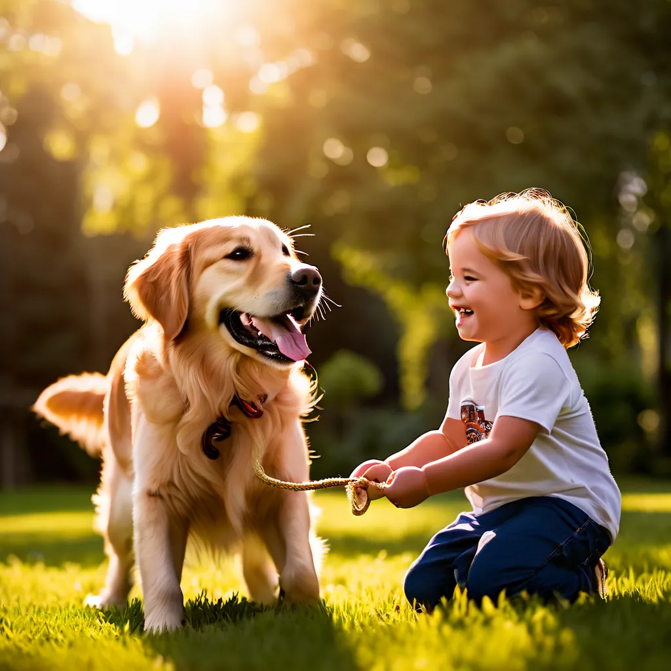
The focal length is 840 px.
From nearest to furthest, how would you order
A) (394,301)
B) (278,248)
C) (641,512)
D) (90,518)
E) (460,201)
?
(278,248) < (641,512) < (90,518) < (460,201) < (394,301)

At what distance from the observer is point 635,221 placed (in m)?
17.8

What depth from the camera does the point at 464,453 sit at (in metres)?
2.53

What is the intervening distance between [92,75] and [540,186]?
471 inches

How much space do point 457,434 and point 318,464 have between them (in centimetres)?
1411

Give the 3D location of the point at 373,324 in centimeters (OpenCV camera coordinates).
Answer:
(109, -33, 2438)

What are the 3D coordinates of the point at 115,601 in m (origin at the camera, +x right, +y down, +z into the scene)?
(-1.03, 1.25, 3.94)

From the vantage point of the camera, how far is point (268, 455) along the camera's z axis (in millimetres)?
3289

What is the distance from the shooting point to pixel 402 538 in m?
6.62

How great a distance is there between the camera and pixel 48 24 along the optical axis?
806 inches

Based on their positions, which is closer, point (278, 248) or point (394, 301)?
point (278, 248)

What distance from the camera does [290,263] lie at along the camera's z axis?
3391mm

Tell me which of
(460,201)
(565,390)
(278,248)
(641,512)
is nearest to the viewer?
(565,390)

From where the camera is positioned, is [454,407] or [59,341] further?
[59,341]

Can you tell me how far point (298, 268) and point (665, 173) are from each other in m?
18.4

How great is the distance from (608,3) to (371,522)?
37.0 ft

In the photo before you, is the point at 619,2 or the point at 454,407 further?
the point at 619,2

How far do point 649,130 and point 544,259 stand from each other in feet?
46.0

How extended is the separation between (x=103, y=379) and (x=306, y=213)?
36.8 feet

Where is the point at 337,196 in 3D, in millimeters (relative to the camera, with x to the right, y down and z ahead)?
(43, -2625, 15844)

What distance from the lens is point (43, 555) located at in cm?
642

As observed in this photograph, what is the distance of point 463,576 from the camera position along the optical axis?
282 cm

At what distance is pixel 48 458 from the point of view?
62.4 ft
